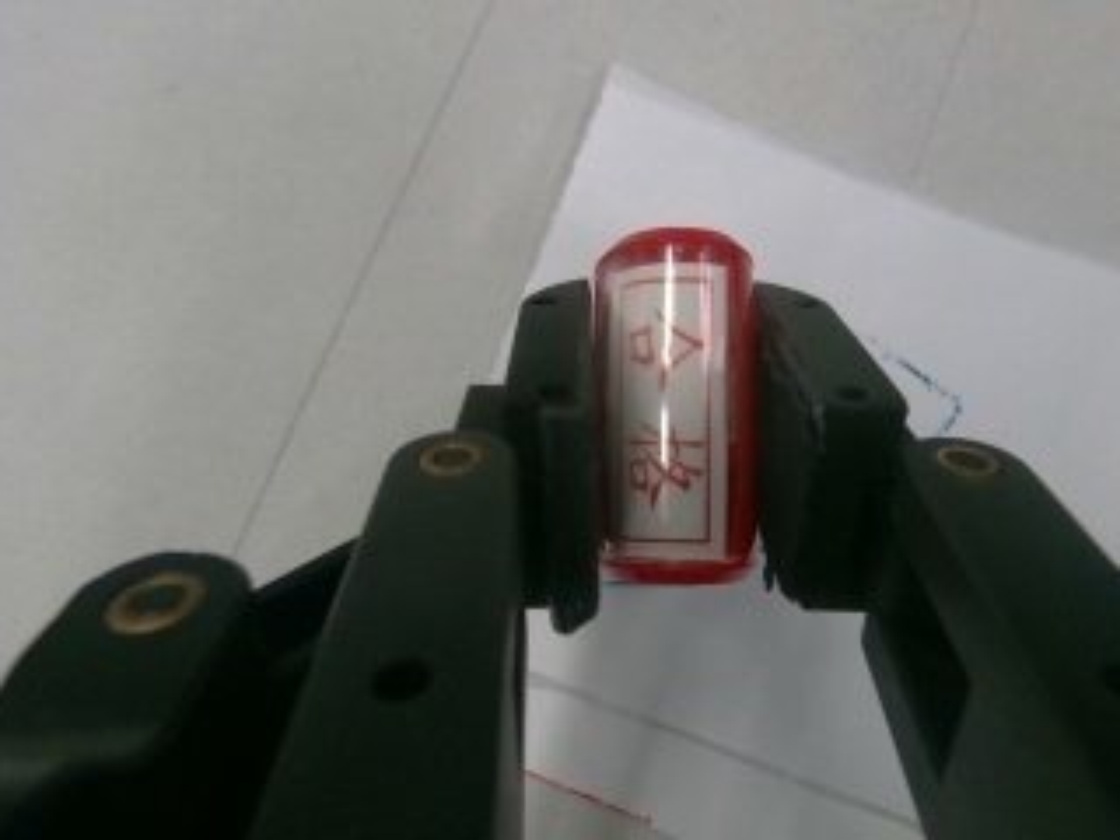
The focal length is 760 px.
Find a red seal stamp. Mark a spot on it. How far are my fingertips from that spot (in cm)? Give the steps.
Where the fingertips would meet: at (649, 387), depth ≈ 10.8 cm
Red seal stamp: at (673, 418), depth ≈ 10.1 cm
Forward = object depth - fingertip depth = 10.1 - 10.8 = -0.7 cm
Right of the fingertips ≈ 0.3 cm
Down from the fingertips ≈ 0.4 cm
Straight-line distance = √(forward² + right² + down²) = √((-0.7)² + 0.3² + 0.4²) = 0.9 cm
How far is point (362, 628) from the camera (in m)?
0.058
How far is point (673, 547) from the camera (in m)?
0.101
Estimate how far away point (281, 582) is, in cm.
7.4
